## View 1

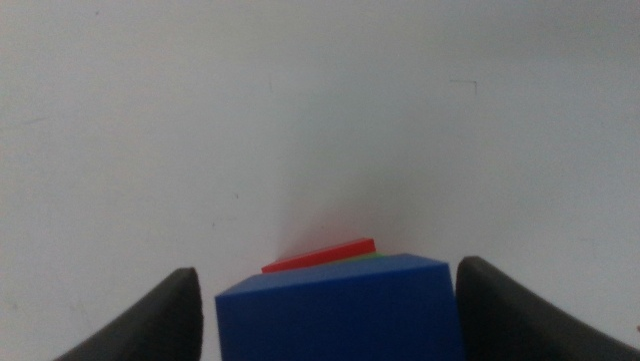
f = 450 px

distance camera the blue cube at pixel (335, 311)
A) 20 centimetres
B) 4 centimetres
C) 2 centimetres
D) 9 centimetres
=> D
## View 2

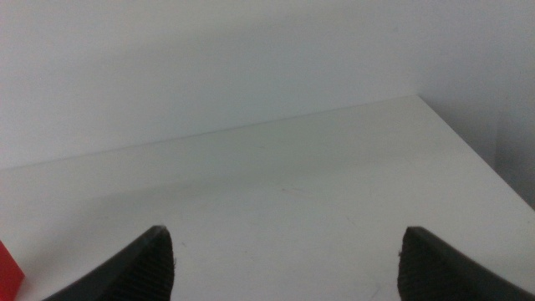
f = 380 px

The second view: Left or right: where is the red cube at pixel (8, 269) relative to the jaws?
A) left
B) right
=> A
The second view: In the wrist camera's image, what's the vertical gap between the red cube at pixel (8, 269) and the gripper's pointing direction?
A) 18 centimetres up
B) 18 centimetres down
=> B
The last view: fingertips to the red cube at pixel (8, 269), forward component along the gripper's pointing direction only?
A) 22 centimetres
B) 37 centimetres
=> A
